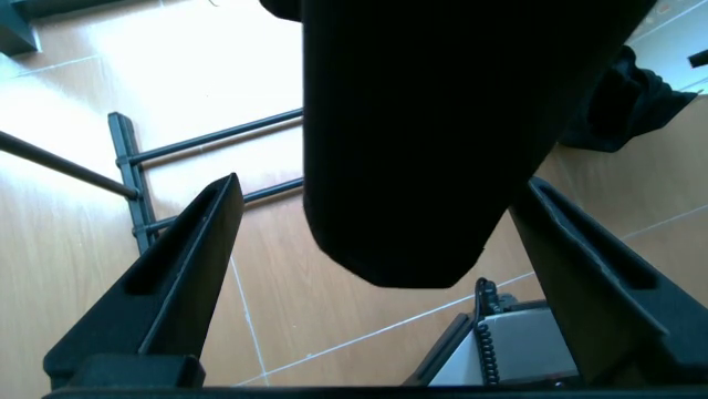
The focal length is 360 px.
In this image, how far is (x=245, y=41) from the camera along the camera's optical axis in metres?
0.970

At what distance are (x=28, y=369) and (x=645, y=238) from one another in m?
1.514

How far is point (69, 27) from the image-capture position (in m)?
0.951

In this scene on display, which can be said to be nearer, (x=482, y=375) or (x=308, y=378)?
(x=482, y=375)

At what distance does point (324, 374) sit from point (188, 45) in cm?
91.5

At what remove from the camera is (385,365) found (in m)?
0.868

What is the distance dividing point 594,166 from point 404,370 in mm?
748

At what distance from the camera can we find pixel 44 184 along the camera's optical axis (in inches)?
34.87

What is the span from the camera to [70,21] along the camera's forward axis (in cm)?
95.3

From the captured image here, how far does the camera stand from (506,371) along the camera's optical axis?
1.911 feet

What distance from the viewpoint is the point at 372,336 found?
0.879 m

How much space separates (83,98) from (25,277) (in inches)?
18.03

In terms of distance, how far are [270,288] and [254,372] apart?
0.197m

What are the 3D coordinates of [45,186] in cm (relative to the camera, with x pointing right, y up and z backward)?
(-74.9, 2.9, -88.5)

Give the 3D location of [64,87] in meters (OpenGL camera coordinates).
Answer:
(-0.733, 0.288, -0.924)

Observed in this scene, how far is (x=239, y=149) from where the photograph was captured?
3.042ft

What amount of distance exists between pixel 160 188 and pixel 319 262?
436 mm

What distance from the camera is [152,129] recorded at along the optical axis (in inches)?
36.02

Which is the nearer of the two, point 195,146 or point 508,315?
point 508,315

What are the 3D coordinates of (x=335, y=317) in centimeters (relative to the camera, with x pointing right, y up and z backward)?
(-3.1, -28.9, -87.5)
